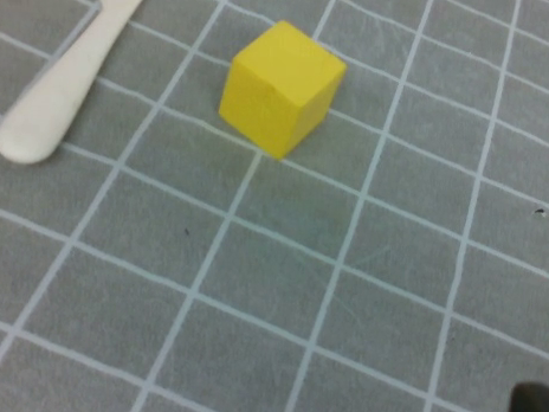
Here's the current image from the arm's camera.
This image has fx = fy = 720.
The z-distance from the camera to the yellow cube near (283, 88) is 288 mm.
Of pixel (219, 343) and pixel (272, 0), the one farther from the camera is pixel (272, 0).
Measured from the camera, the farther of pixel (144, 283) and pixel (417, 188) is pixel (417, 188).
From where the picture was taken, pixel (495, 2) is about 417 mm away.
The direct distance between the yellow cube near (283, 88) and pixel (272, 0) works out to 100 mm.
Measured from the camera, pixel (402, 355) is 274 mm away.
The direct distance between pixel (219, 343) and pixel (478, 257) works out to 123 mm.
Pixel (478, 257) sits 310 mm from the camera.
